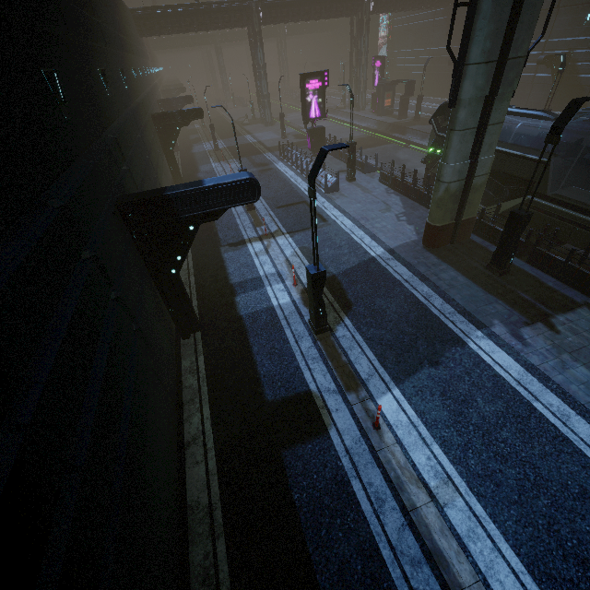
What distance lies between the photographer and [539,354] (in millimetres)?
8531

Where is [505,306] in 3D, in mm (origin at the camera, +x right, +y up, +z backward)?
(7224, -395, -10117)

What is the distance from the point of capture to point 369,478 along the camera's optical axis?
650 centimetres

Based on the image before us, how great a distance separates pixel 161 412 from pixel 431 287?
32.4ft

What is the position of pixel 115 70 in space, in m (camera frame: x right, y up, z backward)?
(-8.29, 10.38, -13.64)

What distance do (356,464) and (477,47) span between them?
12.1 meters

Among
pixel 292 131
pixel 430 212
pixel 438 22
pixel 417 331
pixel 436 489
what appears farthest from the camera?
pixel 438 22

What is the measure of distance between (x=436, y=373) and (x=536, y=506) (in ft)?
10.8

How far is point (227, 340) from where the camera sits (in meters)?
10.1

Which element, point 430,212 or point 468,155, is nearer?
point 468,155

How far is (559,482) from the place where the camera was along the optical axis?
241 inches

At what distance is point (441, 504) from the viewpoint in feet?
19.8

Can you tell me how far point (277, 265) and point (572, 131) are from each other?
29.8 m

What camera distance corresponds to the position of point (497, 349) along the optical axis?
8789 millimetres

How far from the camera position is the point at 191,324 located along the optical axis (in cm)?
1030

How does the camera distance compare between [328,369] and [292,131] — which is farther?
[292,131]

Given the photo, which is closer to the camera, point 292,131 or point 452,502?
point 452,502

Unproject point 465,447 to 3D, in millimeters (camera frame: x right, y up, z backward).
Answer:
(3926, -3521, -6809)

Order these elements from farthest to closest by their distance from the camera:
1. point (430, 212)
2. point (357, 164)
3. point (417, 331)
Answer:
point (357, 164) → point (430, 212) → point (417, 331)

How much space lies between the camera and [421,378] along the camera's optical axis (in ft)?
27.2

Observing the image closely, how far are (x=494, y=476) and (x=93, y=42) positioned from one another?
1739 centimetres

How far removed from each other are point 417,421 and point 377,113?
136 feet

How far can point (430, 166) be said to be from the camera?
58.4 ft
